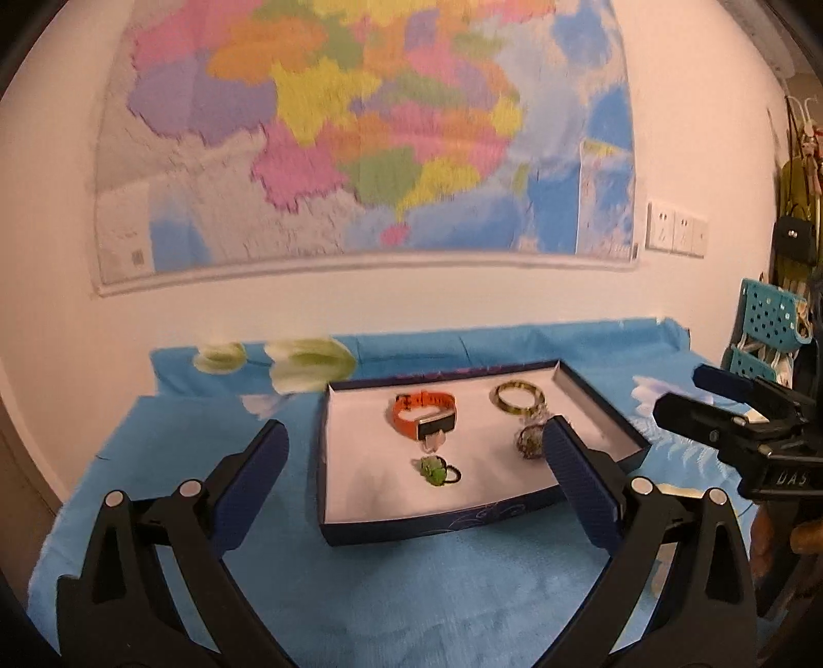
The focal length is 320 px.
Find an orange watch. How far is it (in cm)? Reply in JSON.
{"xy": [430, 430], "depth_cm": 29.3}
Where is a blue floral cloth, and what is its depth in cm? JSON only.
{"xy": [487, 594], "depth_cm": 14.9}
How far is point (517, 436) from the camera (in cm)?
29.7
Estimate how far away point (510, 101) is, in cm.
33.1
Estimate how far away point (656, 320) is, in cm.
50.2
